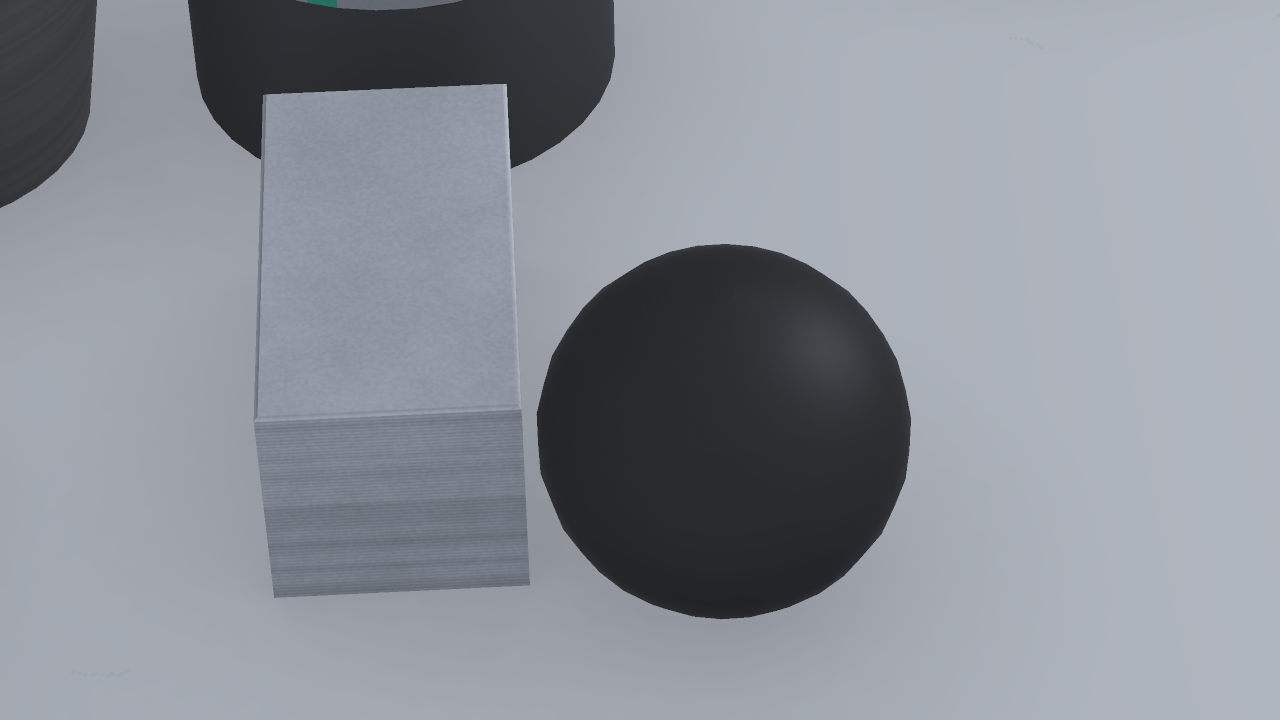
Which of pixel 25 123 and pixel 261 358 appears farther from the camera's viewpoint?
pixel 25 123

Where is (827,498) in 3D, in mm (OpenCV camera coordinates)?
(27, 20, 549)

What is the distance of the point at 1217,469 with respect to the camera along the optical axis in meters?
0.604

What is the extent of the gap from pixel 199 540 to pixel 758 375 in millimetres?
104

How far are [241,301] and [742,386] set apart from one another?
12.4 cm

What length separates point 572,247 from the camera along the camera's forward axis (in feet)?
2.116

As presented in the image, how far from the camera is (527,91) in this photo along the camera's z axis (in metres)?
0.651

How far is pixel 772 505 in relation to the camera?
545mm

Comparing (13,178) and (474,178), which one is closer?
(474,178)

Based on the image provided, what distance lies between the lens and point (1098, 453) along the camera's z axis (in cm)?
60.7

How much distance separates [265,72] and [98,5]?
63mm

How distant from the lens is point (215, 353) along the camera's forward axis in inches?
24.68

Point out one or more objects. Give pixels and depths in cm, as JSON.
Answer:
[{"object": "block", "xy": [389, 343], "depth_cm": 57.0}]

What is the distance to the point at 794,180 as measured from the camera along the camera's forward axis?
0.657 metres

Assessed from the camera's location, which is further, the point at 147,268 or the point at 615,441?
the point at 147,268

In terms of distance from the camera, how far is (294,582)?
1.913ft

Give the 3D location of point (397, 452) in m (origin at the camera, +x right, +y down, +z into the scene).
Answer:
(-0.036, 0.014, 0.565)

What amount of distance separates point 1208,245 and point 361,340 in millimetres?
158
